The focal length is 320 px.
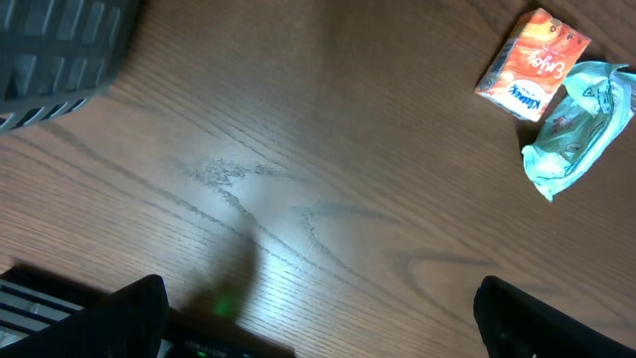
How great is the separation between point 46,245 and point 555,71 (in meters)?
0.491

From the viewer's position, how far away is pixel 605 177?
316 millimetres

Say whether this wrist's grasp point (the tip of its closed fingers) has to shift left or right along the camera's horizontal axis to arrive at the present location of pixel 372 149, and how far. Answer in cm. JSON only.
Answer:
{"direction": "right", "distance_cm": 5.0}

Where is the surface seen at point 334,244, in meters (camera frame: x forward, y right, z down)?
(0.328, 0.015, 0.066)

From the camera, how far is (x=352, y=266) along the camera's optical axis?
1.102ft

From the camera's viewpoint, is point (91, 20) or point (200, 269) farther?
point (200, 269)

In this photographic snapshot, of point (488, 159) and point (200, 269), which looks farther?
point (200, 269)

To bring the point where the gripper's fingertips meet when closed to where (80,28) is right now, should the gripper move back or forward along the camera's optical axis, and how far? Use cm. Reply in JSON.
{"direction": "forward", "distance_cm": 9.7}

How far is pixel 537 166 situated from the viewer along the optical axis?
283 mm

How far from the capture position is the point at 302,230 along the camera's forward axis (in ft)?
1.060

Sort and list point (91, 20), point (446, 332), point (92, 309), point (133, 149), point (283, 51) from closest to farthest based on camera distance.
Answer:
point (92, 309) → point (91, 20) → point (283, 51) → point (133, 149) → point (446, 332)

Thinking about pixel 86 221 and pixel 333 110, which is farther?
pixel 86 221

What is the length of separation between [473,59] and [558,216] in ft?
0.608

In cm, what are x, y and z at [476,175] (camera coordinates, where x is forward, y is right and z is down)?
(31.1, 15.2, -0.4)

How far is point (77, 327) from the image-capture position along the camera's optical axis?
6.4 centimetres

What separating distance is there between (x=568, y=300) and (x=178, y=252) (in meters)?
0.426

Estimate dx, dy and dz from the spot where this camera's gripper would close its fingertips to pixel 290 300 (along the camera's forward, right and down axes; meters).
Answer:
(0.251, -0.031, 0.097)

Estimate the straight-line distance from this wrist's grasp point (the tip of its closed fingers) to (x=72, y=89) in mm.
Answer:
219

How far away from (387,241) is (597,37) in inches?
10.25

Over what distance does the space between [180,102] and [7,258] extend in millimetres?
245

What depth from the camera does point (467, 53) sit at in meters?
0.280

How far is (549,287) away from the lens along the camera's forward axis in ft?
1.147

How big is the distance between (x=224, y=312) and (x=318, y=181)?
0.180 metres

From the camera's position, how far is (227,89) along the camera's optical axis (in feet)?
0.930

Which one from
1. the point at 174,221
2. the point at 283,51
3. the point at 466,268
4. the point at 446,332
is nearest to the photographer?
the point at 283,51

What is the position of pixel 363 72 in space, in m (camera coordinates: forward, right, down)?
(0.282, 0.038, -0.094)

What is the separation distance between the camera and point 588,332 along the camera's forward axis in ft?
0.201
